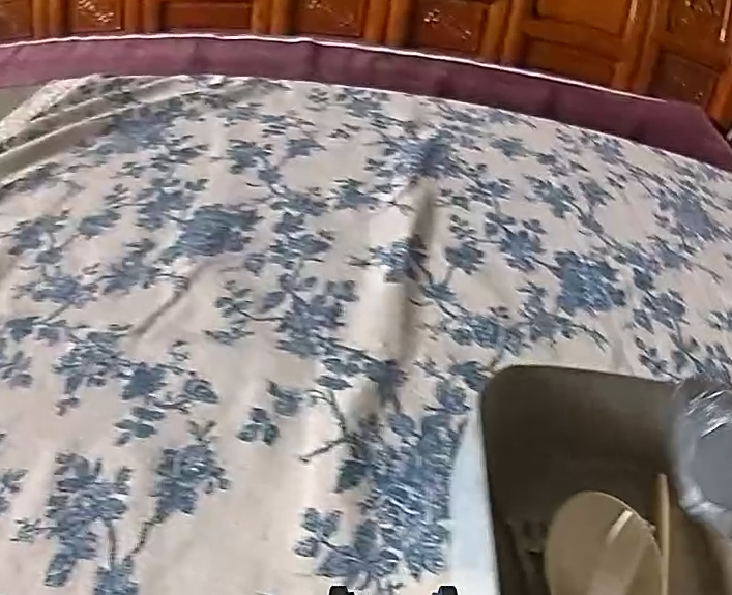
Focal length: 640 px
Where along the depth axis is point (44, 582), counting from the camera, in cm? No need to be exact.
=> roughly 19 cm
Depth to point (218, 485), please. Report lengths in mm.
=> roughly 236 mm
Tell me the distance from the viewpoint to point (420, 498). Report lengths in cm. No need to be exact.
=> roughly 24 cm
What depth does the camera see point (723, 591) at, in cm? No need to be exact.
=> roughly 21 cm
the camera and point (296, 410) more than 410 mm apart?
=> nope
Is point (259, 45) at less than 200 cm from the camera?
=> yep
